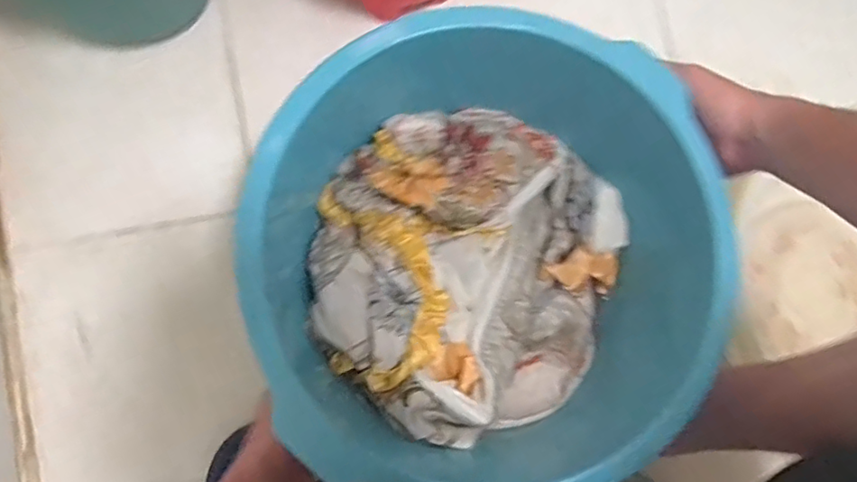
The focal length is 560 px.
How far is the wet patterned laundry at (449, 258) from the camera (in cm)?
54.9
